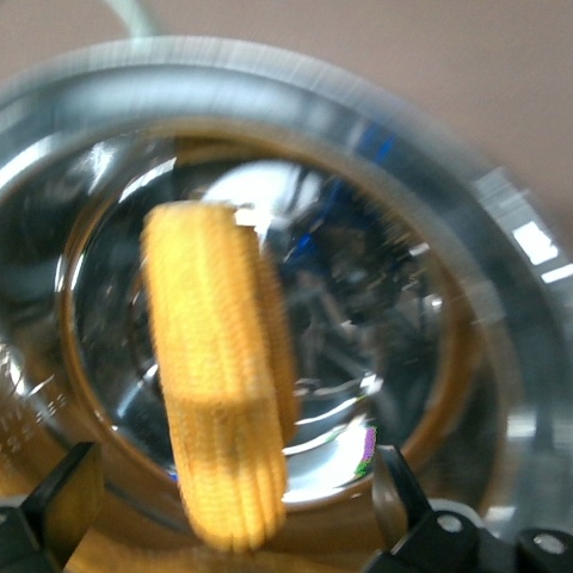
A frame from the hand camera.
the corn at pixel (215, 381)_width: 5.2 cm
